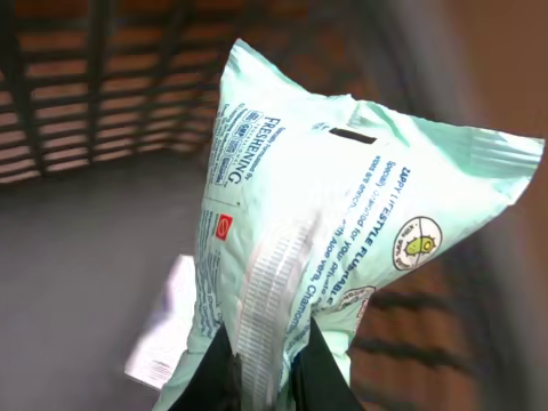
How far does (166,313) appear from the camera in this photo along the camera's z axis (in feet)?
1.029

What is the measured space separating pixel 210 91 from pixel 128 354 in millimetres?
226

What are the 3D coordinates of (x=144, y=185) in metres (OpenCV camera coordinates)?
(-0.119, -0.018, 0.338)

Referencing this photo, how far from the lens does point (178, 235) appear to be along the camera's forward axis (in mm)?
346

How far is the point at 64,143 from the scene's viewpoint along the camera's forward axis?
25.7cm

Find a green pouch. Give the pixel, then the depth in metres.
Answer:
(328,230), 0.078 metres

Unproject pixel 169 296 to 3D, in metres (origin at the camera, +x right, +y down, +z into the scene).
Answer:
(-0.092, 0.080, 0.325)

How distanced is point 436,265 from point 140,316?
24.4 cm

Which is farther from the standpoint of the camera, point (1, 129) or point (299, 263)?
point (1, 129)

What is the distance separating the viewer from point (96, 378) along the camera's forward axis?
0.973ft

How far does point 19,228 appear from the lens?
28.9 cm

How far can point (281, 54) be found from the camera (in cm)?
22.8

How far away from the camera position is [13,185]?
284 mm

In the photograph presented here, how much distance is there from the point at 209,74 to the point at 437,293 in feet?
0.633

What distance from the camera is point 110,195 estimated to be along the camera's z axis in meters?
0.323

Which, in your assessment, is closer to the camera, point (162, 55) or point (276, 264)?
point (276, 264)

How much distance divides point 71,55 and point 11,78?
30 millimetres

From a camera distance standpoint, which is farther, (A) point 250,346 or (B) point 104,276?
(B) point 104,276
